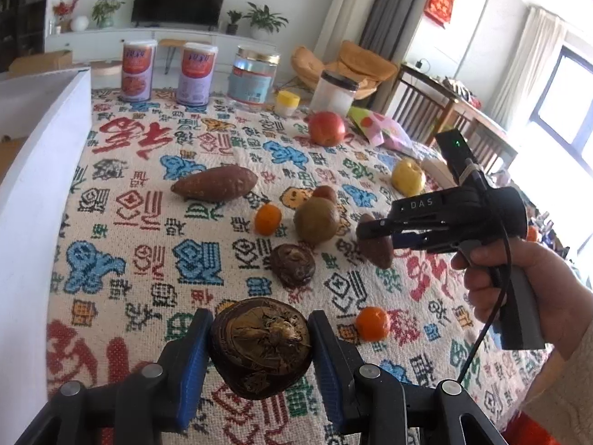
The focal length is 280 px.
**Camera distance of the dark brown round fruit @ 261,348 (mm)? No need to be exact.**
~95 mm

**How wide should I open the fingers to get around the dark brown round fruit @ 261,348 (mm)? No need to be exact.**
~39 mm

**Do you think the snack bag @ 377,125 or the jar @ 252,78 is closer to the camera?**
the jar

